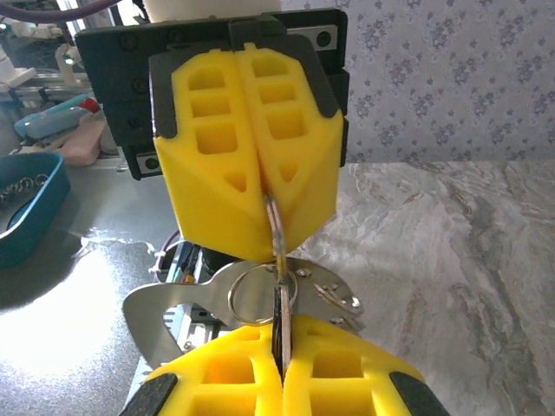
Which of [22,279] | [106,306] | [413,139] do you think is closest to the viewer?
[106,306]

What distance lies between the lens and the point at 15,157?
634mm

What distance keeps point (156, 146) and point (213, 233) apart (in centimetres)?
2.6

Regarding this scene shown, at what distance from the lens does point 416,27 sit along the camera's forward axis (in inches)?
22.47

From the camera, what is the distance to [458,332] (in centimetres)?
40.2

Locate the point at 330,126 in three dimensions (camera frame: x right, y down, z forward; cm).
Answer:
(1.4, -2.2, 9.0)

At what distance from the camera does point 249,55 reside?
105 millimetres

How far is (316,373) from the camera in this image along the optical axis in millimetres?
71

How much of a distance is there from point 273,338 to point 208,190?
38mm

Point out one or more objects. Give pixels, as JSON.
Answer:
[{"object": "keyring", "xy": [251, 292]}]

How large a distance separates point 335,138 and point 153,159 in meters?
0.096

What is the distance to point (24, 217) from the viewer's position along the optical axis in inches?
19.35

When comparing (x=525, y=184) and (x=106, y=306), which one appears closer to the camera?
(x=106, y=306)

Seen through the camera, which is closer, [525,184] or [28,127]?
[525,184]

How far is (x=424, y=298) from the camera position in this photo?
0.439m

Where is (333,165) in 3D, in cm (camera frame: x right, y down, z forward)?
(1.5, -1.2, 9.2)

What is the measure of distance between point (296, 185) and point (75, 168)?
0.766 metres

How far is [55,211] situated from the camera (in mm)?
583
